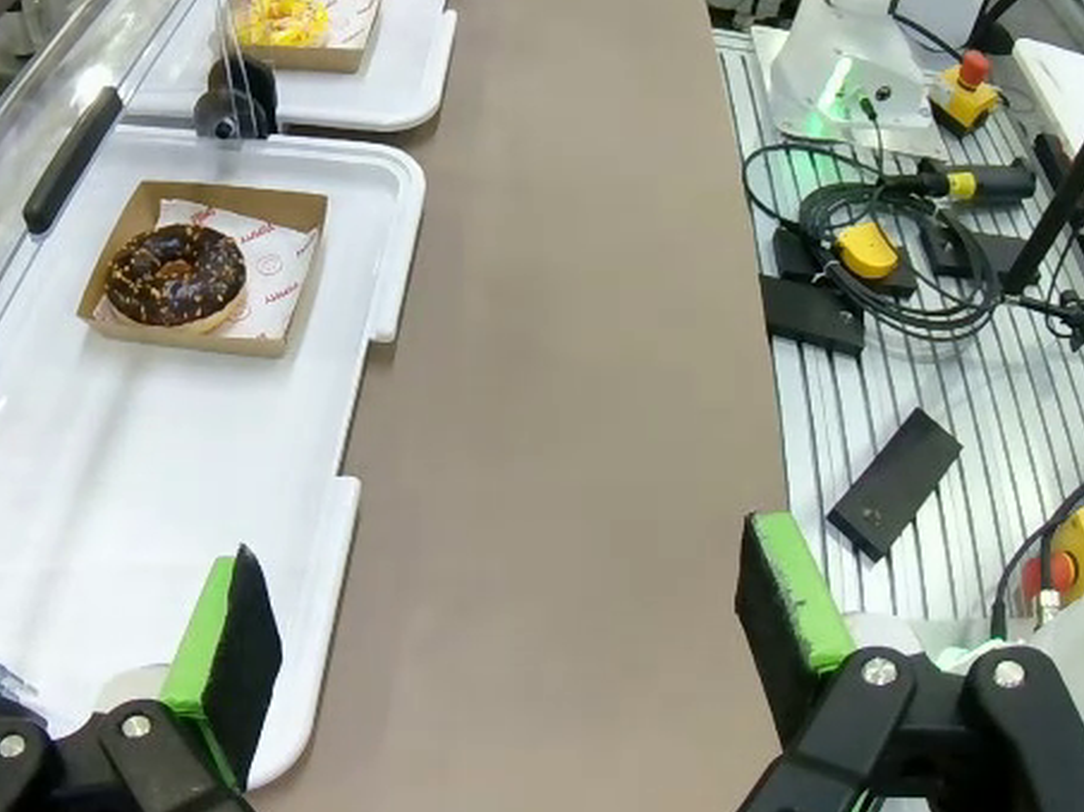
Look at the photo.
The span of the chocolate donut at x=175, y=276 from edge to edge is 9.1 cm.
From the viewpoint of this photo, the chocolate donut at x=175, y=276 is 54.9 cm away.
